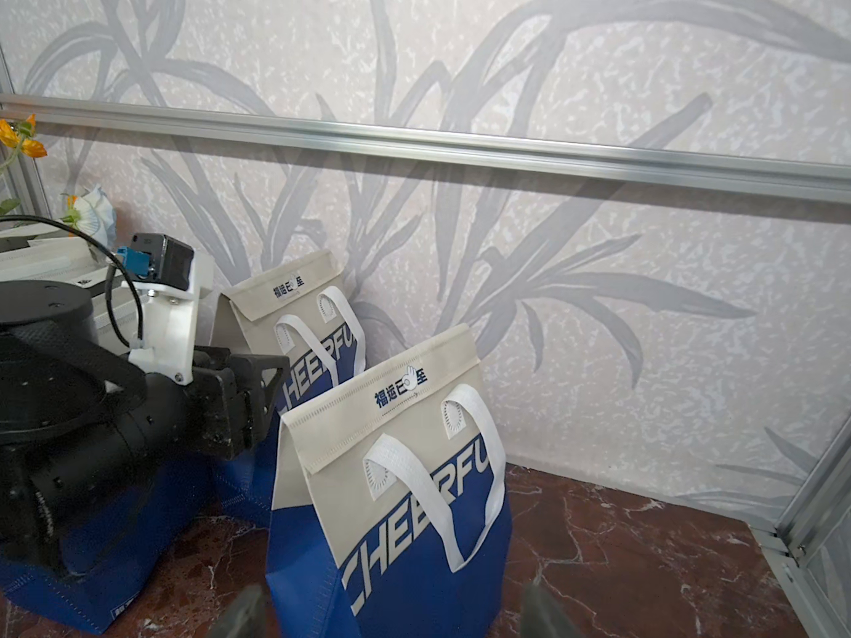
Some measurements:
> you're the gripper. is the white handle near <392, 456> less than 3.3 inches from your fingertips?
no
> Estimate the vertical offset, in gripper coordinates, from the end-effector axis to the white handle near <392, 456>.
down 3.1 inches
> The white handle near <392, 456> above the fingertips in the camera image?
yes
